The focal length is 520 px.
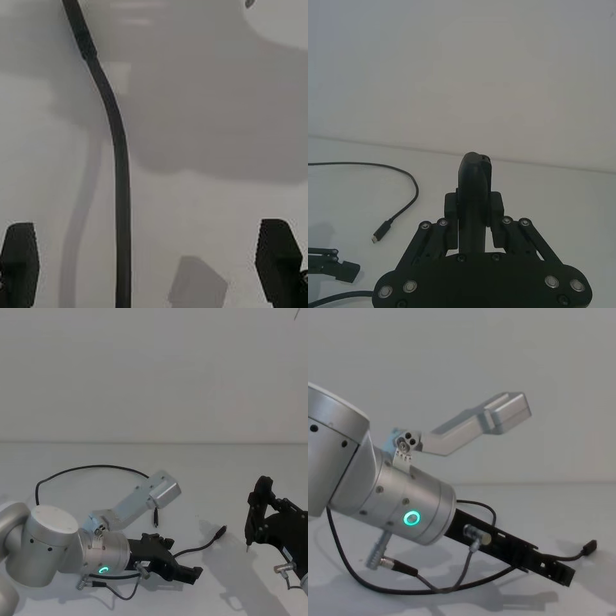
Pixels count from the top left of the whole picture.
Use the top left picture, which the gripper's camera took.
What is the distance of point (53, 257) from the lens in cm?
18.2

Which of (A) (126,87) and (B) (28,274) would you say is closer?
(B) (28,274)

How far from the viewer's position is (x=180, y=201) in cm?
20.1

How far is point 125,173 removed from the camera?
0.661 ft

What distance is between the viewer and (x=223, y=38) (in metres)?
0.241

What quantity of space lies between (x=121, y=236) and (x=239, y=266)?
0.046 m

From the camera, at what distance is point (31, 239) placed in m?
0.160

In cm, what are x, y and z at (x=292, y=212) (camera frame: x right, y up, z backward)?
(5.6, -2.4, -20.9)

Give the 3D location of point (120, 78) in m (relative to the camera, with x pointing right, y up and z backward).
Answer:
(-0.015, 0.032, -0.222)

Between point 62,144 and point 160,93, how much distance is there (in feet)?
0.159

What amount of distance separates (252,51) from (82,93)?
0.082 metres

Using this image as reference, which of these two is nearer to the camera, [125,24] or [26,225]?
[26,225]

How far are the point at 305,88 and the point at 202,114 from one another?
52mm

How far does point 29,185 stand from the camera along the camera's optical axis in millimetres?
193

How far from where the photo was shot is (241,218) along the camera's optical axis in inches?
7.99

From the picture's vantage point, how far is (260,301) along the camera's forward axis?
0.619 ft
